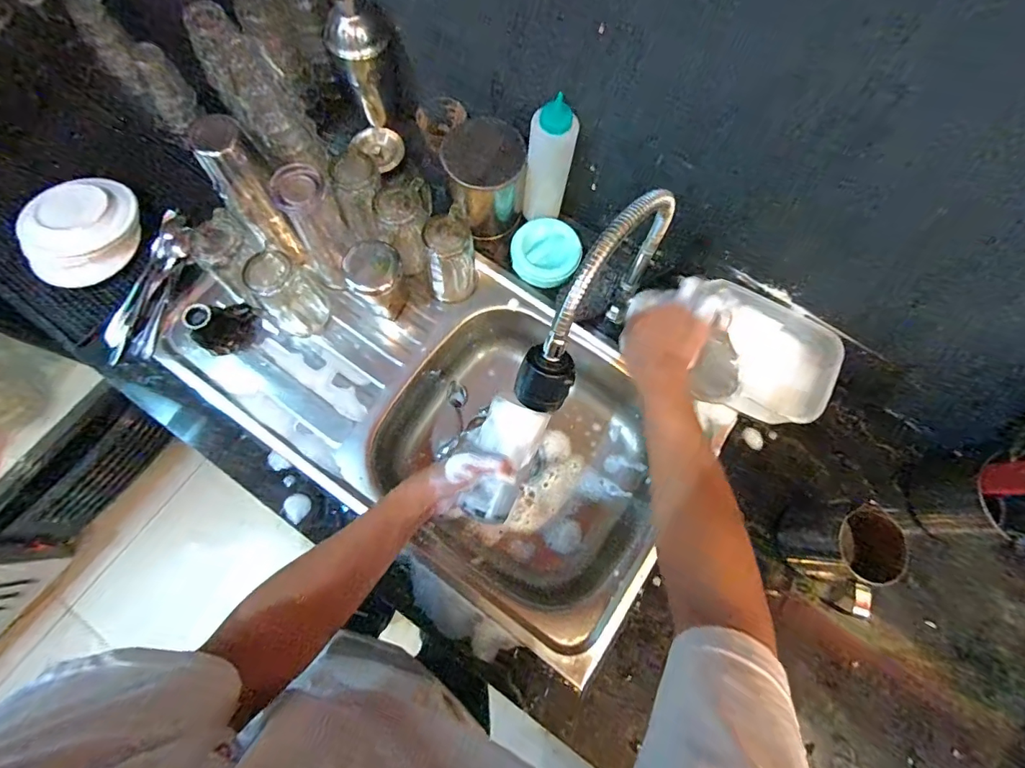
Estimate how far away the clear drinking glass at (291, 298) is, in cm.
61.3
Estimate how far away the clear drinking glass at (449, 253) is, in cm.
64.4
